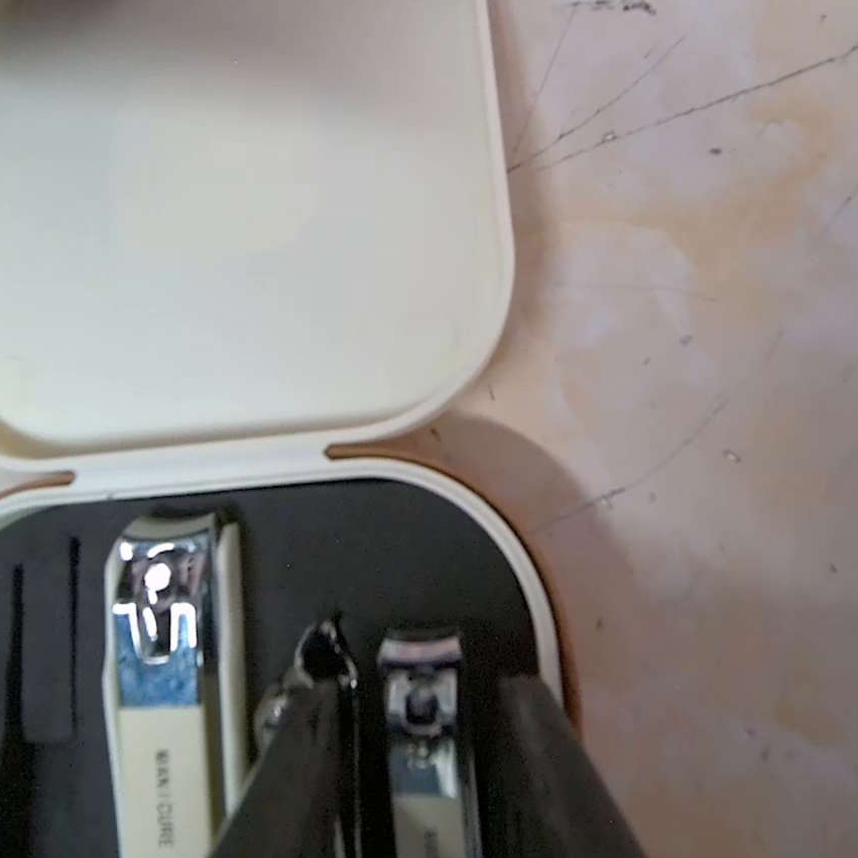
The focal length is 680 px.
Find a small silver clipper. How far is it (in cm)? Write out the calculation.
Position in the image: (429, 811)
Edges: (391, 805), (471, 798)
Size in the image = √((471 − 391)² + (805 − 798)²) = 80 px
Physical size ≈ 1.2 cm
Depth = focal length × physical size ÷ size in the image = 680 × 1.2 ÷ 80 = 10.2 cm
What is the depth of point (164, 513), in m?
0.116
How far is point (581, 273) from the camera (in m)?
0.126
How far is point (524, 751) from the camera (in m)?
0.086
